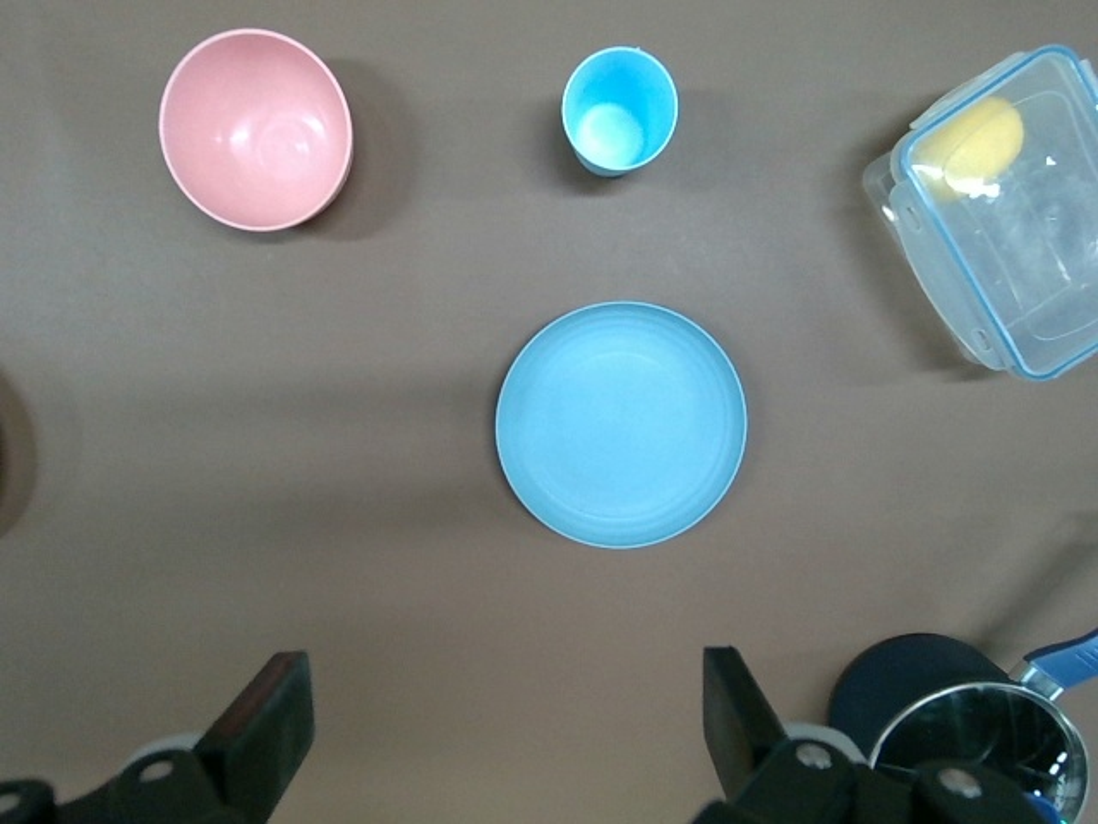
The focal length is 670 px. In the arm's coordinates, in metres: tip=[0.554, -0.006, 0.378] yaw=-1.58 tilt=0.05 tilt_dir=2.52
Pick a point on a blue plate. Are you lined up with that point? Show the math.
Blue plate: pixel (623, 411)
Spot straight below the gripper: (547, 415)
Error right in the image ~ 0.062 m
Error up in the image ~ 0.003 m
Image right, in the arm's axes = (cos(yaw), sin(yaw)) = (cos(-1.58), sin(-1.58)) = (-0.009, -1.000)
Image up, in the arm's axes = (-sin(yaw), cos(yaw)) = (1.000, -0.009)
Move = error right * image right + error up * image up = 0.062 * (-0.009, -1.000) + 0.003 * (1.000, -0.009) = (0.002, -0.062) m
Target = tip + move = (0.554, -0.006) + (0.002, -0.062) = (0.556, -0.068) m
Distance to move = sqrt(0.002**2 + (-0.062)**2) = 0.062 m
Lined up (within 0.02 m)? 0.062 >= 0.02, so no
